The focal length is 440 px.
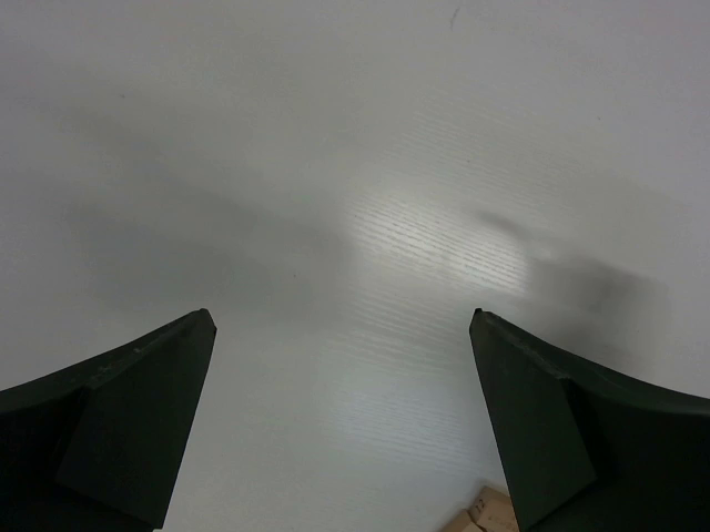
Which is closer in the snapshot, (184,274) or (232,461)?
(184,274)

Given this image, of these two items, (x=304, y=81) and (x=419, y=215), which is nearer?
(x=304, y=81)

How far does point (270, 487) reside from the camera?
31.1 cm

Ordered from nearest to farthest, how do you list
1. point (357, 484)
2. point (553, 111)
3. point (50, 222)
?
point (50, 222), point (553, 111), point (357, 484)

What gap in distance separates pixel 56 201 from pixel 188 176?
0.264 ft

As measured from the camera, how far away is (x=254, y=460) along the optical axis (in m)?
0.31

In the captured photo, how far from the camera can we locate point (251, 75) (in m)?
0.27

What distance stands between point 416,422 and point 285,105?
0.24m

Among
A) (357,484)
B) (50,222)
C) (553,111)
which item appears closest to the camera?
(50,222)

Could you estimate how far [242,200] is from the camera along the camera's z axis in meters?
0.28

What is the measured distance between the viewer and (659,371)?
33.9 cm

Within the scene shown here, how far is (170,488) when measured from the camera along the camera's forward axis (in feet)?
0.39

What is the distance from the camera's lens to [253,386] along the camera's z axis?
0.976 ft

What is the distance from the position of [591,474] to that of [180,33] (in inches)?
11.61

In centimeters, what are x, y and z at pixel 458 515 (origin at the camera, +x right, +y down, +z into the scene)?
(7.7, 19.3, 33.4)

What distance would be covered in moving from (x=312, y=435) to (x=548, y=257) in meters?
0.21

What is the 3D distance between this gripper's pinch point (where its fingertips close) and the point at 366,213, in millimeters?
151

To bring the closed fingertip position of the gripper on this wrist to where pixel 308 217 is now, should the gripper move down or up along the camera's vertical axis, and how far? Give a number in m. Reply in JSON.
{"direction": "up", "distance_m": 0.051}

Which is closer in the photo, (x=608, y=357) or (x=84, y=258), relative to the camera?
(x=84, y=258)

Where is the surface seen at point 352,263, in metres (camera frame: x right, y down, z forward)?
(-0.005, -0.002, 0.294)

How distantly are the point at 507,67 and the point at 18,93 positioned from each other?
0.992 feet

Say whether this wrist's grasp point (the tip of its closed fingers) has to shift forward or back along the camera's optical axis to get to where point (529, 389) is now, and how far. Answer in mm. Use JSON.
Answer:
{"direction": "back", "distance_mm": 48}

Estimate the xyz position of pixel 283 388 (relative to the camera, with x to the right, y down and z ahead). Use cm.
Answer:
(-5.2, 8.4, 30.1)

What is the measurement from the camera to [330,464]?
314mm

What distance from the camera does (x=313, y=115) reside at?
0.906ft

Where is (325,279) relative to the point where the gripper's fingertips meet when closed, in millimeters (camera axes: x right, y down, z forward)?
(-16, -10, 144)

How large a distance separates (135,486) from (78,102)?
246mm
